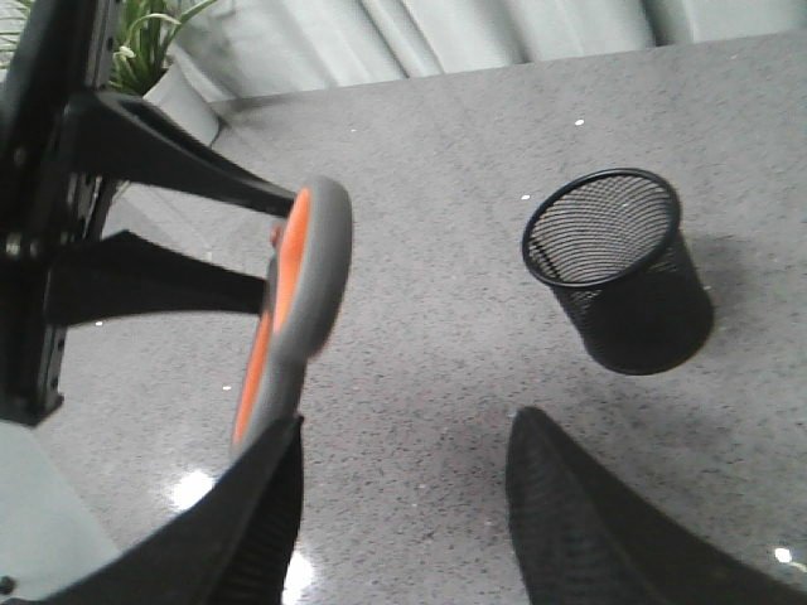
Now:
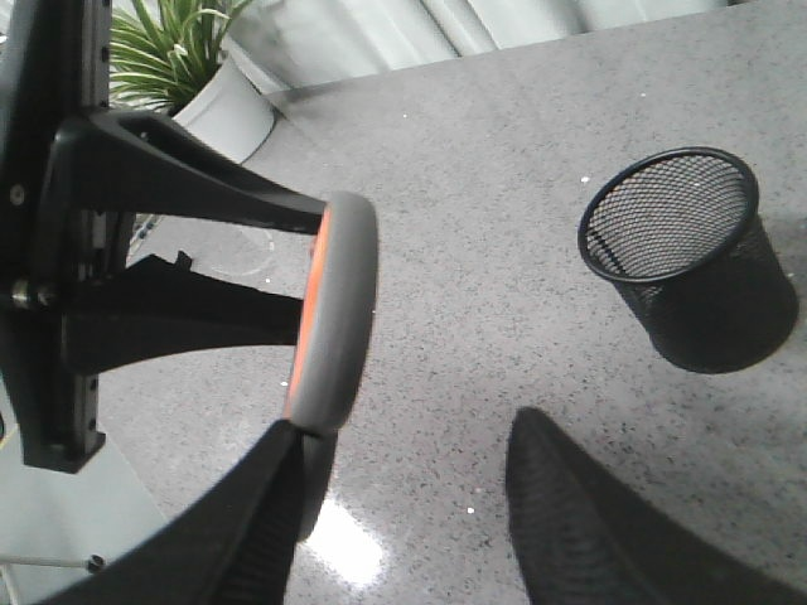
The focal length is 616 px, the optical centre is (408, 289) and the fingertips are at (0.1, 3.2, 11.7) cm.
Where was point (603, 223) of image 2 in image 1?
[544, 234]
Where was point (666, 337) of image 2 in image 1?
[598, 341]
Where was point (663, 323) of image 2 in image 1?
[596, 327]
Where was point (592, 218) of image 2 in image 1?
[533, 229]
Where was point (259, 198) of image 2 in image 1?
[238, 180]
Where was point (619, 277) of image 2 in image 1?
[558, 283]
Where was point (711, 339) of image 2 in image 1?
[638, 343]
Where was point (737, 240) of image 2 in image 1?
[662, 251]
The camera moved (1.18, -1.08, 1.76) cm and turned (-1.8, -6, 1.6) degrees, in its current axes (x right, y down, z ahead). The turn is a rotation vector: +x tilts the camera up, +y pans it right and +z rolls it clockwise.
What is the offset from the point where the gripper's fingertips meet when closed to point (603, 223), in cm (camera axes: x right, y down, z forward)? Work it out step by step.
Match in image 1: (544, 234)
Lens distortion: small
With the camera's turn undone = (544, 234) rotated by (1.8, 6, -1.6) degrees = (612, 208)
Parallax in y = 208 - 223 = -15 px
Pixels from centre = 208 - 289 = -81 px
Depth = (focal length * move down - pixels from centre * move ahead) / parallax = (616 * (-1.08) - (-81) * 1.76) / (-15) = (-665.28 - (-142.56)) / (-15) = -522.72 / (-15) = 34.8 cm
Right of the camera = (x - centre x) * depth / focal length = (603 - 408) * 34.8 / 616 = 11.0 cm
Down from the camera = (y - centre y) * depth / focal length = (223 - 289) * 34.8 / 616 = -3.7 cm
Offset = (right, down, depth) - fingertips = (11.0, -3.7, 34.8) - (0.1, 3.2, 11.7) = (10.9, -6.9, 23.1) cm
Would the fingertips close on that exact spot? no
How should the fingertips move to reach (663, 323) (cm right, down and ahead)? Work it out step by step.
Match in image 1: (596, 327)
Lens distortion: small
With the camera's turn undone = (596, 327) rotated by (1.8, 6, -1.6) degrees = (670, 302)
Parallax in y = 302 - 323 = -21 px
Pixels from centre = 302 - 289 = 13 px
Depth = (focal length * move down - pixels from centre * move ahead) / parallax = (616 * (-1.08) - 13 * 1.76) / (-21) = (-665.28 - 22.88) / (-21) = -688.16 / (-21) = 32.8 cm
Right of the camera = (x - centre x) * depth / focal length = (663 - 408) * 32.8 / 616 = 13.6 cm
Down from the camera = (y - centre y) * depth / focal length = (323 - 289) * 32.8 / 616 = 1.8 cm
Offset = (right, down, depth) - fingertips = (13.6, 1.8, 32.8) - (0.1, 3.2, 11.7) = (13.5, -1.4, 21.1) cm
Would the fingertips close on that exact spot? no
